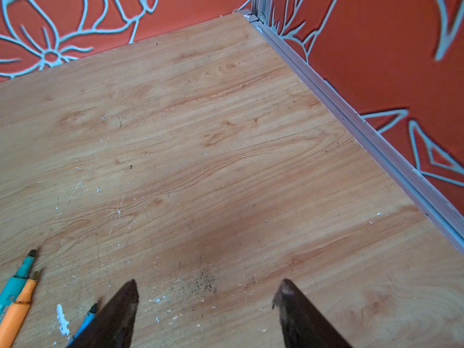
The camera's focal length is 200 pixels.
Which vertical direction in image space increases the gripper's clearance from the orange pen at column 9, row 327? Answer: up
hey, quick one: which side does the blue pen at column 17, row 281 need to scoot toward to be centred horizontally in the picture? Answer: right
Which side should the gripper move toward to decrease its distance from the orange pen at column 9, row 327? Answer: left
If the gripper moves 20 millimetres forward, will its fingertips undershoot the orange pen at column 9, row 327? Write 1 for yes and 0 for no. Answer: 1
